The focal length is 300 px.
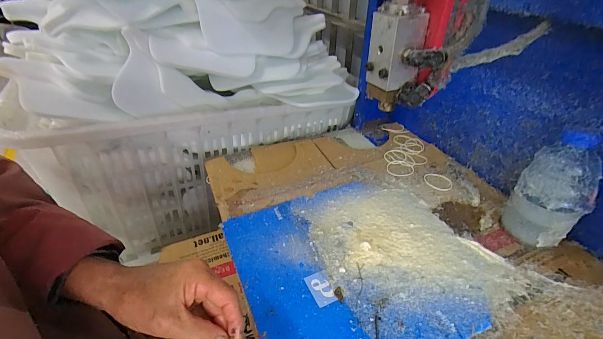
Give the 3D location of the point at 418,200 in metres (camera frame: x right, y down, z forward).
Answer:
(0.209, 0.055, 0.531)

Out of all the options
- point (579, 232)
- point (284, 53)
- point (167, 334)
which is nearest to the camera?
point (167, 334)

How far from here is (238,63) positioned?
1.978ft

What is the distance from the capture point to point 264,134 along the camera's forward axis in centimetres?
71.6

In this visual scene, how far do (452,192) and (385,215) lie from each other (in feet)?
0.51

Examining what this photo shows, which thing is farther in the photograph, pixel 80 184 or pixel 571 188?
pixel 80 184

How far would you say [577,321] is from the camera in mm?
360

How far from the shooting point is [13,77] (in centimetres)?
50.8

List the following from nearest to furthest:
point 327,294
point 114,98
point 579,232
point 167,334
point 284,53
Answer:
point 167,334
point 327,294
point 579,232
point 114,98
point 284,53

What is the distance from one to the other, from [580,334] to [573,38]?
37.3cm

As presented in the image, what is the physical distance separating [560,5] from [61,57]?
760 mm

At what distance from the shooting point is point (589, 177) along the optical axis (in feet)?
1.25

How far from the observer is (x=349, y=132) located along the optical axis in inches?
29.35

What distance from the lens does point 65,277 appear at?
27.2cm

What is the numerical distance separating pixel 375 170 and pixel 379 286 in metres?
0.26

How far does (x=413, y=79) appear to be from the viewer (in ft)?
0.92

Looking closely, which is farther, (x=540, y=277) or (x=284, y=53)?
(x=284, y=53)

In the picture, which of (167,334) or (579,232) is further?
(579,232)

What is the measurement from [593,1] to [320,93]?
46.3 centimetres

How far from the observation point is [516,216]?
17.72 inches

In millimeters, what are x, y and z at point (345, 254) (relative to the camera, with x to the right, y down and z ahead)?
(65, 124, 431)

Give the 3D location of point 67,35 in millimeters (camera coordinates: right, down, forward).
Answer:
(-443, -253, 561)

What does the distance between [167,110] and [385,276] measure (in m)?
0.51
